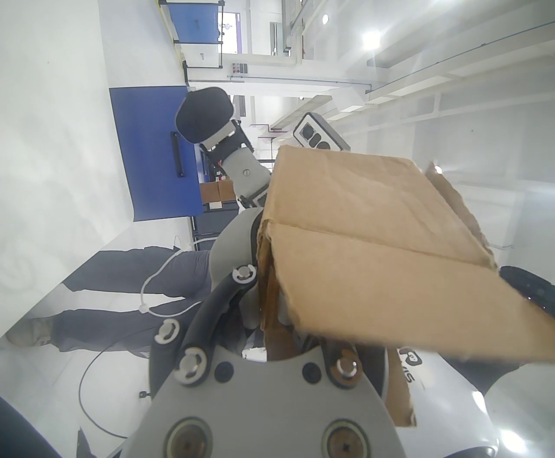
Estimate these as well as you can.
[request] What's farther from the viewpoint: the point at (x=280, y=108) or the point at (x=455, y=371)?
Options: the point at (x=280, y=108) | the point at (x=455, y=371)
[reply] the point at (x=280, y=108)
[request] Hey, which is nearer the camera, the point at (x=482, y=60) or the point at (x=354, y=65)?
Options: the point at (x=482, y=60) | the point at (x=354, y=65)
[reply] the point at (x=482, y=60)
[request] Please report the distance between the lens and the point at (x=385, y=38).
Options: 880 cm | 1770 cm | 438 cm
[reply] 438 cm
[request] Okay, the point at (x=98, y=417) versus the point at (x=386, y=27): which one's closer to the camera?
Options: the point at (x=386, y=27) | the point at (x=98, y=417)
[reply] the point at (x=98, y=417)
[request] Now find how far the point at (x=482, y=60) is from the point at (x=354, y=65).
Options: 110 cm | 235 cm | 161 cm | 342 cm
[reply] 342 cm
